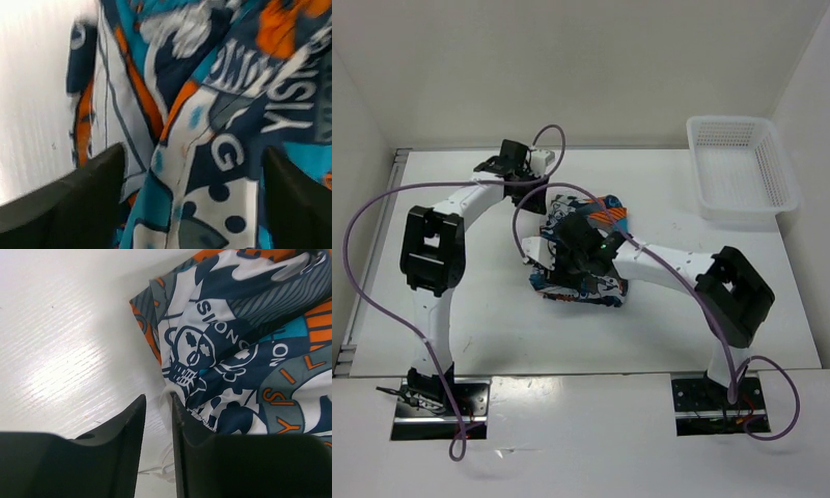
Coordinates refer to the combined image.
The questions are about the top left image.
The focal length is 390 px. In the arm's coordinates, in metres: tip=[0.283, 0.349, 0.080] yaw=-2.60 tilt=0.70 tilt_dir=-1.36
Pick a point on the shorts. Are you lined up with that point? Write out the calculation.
Shorts: pixel (220, 195)
Where the gripper would land if lowered vertically: (193, 152)
Error right in the image ~ 0.018 m
Error up in the image ~ -0.030 m
Image right, in the arm's axes = (cos(yaw), sin(yaw)) = (cos(-2.60), sin(-2.60)) = (-0.857, -0.516)
Image up, in the arm's axes = (-sin(yaw), cos(yaw)) = (0.516, -0.857)
Move = error right * image right + error up * image up = 0.018 * (-0.857, -0.516) + (-0.030) * (0.516, -0.857) = (-0.031, 0.016) m
Goal = tip + move = (0.283, 0.349) + (-0.031, 0.016) = (0.252, 0.365) m
Distance to move = sqrt((-0.031)**2 + 0.016**2) = 0.035 m
Lined up (within 0.02 m)? 0.035 >= 0.02, so no
